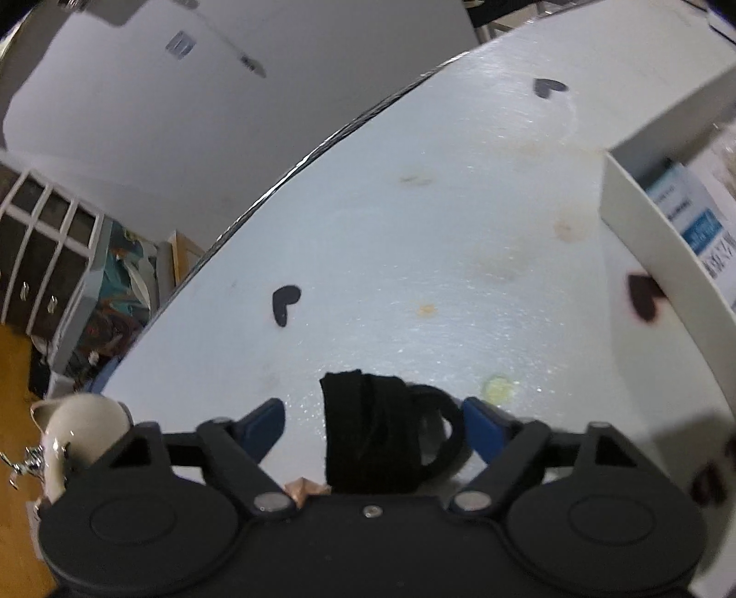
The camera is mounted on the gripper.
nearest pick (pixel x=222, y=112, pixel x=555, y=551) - Pixel x=555, y=551.
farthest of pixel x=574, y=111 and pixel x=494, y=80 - Pixel x=494, y=80.
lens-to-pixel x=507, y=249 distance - 17.7 cm.
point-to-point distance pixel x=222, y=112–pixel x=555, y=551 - 95.5 cm.
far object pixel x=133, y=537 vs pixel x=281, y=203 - Pixel x=281, y=203.
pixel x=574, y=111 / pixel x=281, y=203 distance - 24.8 cm.
